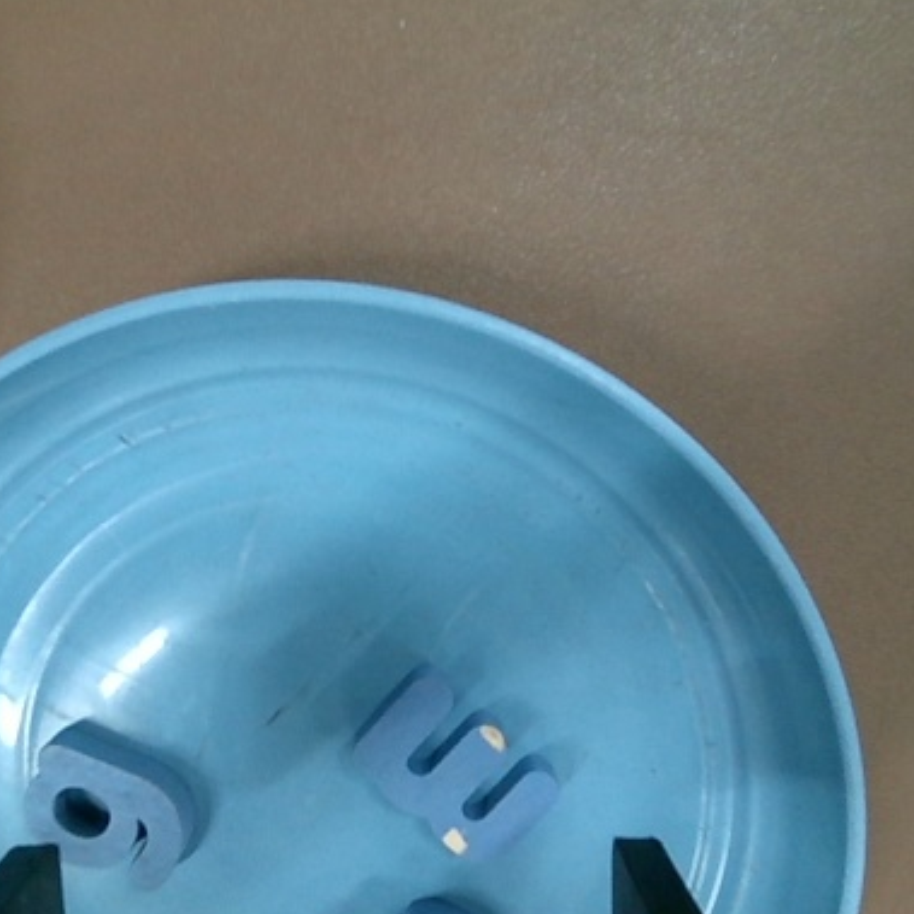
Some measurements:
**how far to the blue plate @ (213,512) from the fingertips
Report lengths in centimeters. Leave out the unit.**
6.8

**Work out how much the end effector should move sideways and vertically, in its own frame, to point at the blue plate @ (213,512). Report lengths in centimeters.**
left 2.4; up 5.8

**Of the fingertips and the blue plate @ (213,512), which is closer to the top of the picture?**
the blue plate @ (213,512)

